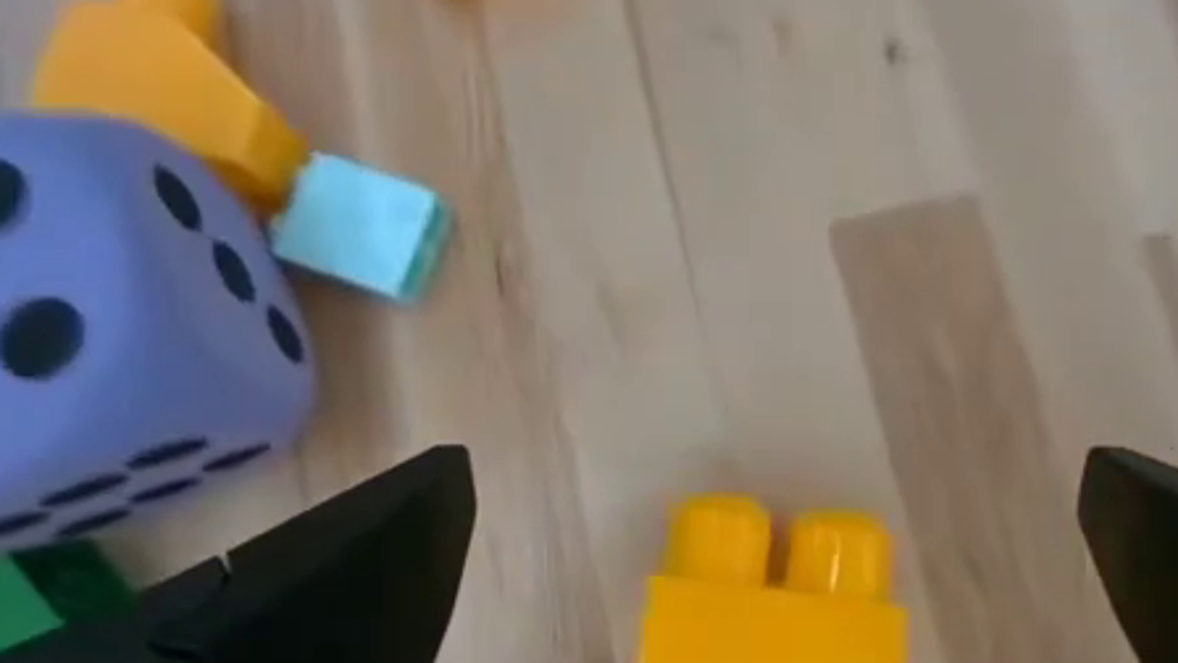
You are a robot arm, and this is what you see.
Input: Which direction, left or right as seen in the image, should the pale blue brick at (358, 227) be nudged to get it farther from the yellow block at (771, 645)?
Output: left
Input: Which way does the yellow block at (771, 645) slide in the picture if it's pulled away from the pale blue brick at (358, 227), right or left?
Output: right
